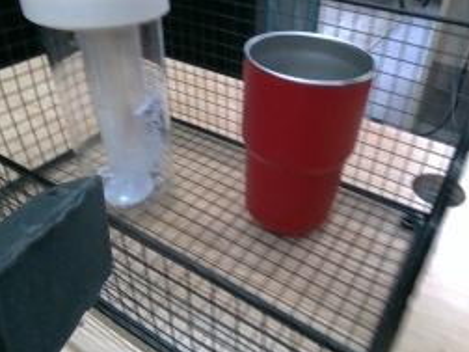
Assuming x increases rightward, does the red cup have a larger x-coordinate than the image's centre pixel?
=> Yes
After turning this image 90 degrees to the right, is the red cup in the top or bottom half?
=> Bottom
